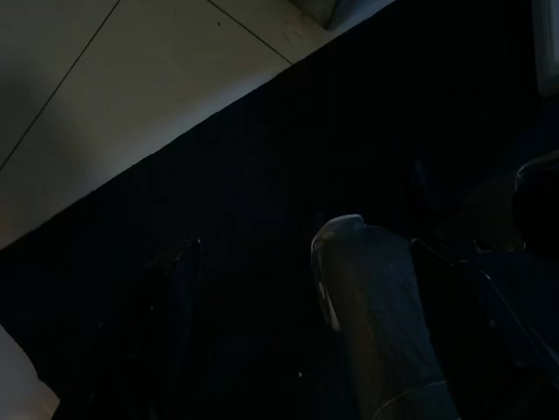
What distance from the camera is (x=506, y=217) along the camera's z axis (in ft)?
1.258

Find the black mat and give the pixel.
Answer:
(219, 263)

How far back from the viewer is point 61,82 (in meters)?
0.639

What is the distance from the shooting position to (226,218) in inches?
25.51

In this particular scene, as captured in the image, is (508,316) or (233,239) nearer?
(508,316)

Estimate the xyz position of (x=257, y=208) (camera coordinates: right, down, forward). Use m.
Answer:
(-0.045, 0.001, 0.649)

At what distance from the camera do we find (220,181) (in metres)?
0.645

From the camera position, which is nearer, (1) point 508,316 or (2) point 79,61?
(1) point 508,316

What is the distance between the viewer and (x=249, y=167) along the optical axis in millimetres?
647

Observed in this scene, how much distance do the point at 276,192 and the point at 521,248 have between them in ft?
1.346

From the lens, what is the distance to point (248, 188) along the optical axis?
64.7 cm

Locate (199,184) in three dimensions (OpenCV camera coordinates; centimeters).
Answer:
(-15.2, -4.4, 64.3)

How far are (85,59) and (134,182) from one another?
24.9 centimetres

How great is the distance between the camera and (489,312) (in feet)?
0.230

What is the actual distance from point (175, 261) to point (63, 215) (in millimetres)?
678

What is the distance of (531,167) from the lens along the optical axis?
0.966ft

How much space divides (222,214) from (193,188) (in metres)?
0.072
